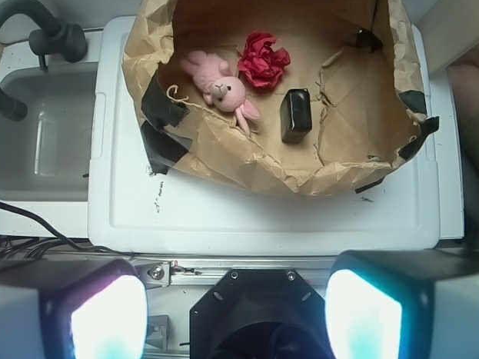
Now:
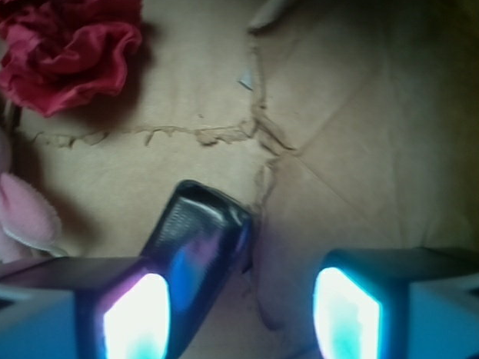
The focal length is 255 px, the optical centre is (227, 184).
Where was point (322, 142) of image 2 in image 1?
[342, 103]
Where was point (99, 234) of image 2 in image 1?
[264, 128]
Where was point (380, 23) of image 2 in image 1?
[363, 67]
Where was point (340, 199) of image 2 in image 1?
[348, 122]
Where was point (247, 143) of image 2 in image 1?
[318, 102]
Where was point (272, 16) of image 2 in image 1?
[329, 63]
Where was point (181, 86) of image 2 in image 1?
[296, 82]
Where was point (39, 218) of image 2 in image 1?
[258, 113]
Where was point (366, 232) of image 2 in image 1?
[356, 133]
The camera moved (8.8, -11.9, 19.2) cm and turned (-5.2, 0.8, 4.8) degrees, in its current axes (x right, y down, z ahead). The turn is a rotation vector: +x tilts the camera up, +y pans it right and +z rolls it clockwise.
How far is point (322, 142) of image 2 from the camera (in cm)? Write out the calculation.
Same point in image 1: (342, 103)
Lens distortion: small
With the camera's turn undone = (342, 103) rotated by (5.2, -0.8, -4.8) degrees = (333, 68)
Parallax in y = 68 - 142 = -74 px
Pixels from centre = 68 - 184 = -116 px
Depth = (focal length · move down - pixels from centre · move ahead) / parallax = (255 · (-11.9) - (-116) · 19.2) / (-74) = (-3034.5 - (-2227.2)) / (-74) = -807.3 / (-74) = 10.9 cm
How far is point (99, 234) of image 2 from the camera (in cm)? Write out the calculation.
Same point in image 1: (264, 128)
Lens distortion: small
With the camera's turn undone = (264, 128) rotated by (5.2, -0.8, -4.8) degrees = (255, 100)
Parallax in x = 255 - 99 = 156 px
Pixels from centre = 255 - 227 = 28 px
Depth = (focal length · move right - pixels from centre · move ahead) / parallax = (255 · 8.8 - 28 · 19.2) / 156 = (2244 - 537.6) / 156 = 1706.4 / 156 = 10.9 cm
